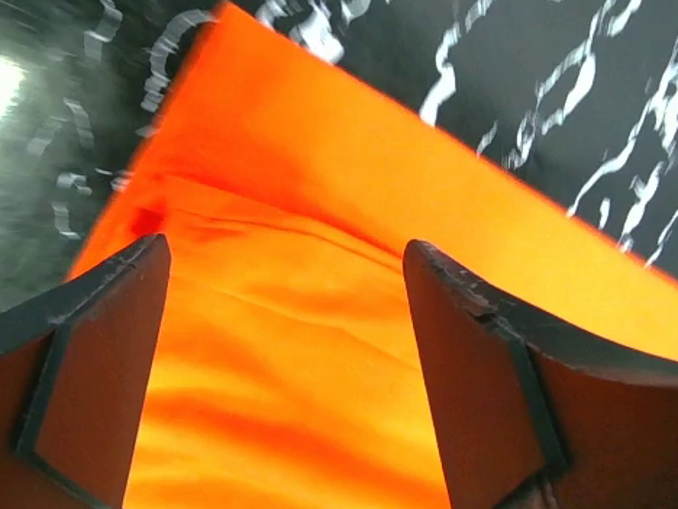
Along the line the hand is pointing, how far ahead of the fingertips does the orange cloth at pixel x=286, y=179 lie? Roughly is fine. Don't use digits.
Six centimetres

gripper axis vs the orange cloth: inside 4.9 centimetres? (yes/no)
Yes

